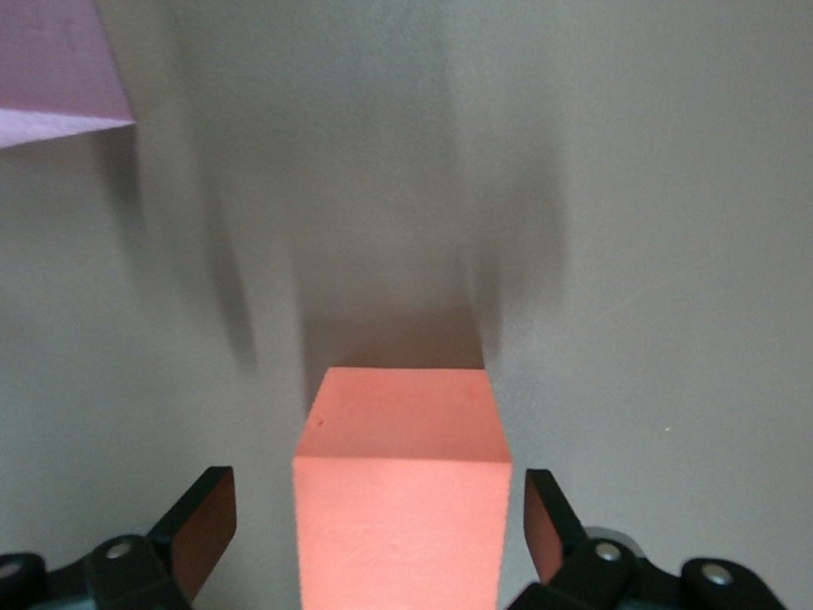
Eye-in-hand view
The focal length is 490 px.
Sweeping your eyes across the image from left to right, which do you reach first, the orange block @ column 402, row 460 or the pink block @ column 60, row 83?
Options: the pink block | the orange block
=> the pink block
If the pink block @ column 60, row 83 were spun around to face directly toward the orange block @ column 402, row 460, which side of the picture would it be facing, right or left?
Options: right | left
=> right
